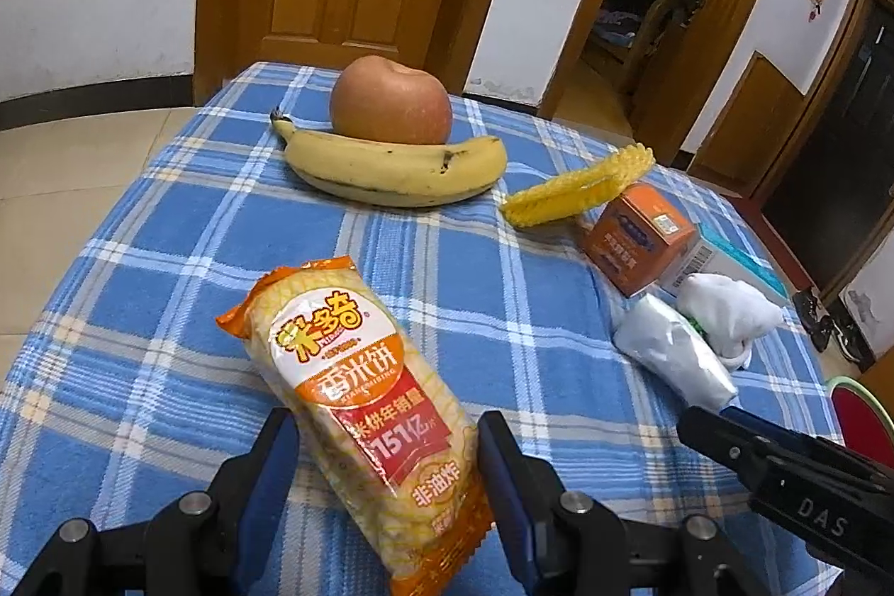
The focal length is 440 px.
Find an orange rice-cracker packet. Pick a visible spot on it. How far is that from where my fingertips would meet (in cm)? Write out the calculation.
Where the fingertips would meet: pixel (391, 421), depth: about 13.1 cm
Orange rice-cracker packet: pixel (361, 405), depth: about 10.6 cm
Ahead = object depth - fingertip depth = 10.6 - 13.1 = -2.5 cm
Right of the fingertips: about -0.7 cm
Down from the fingertips: about -1.0 cm
Total distance = sqrt(ahead^2 + right^2 + down^2) = sqrt((-2.5)^2 + (-0.7)^2 + (-1.0)^2) = 2.8 cm
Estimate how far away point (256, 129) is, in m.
0.268
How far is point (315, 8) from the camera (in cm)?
134.6
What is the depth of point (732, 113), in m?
1.670
